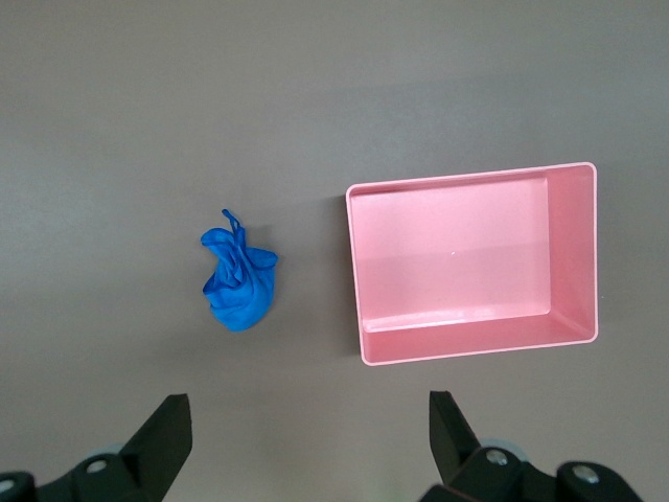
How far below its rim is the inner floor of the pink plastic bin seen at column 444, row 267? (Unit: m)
0.081
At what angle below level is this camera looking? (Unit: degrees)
82
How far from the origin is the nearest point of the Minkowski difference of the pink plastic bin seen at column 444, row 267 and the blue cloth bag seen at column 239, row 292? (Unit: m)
0.112
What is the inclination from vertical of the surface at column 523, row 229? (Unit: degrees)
90
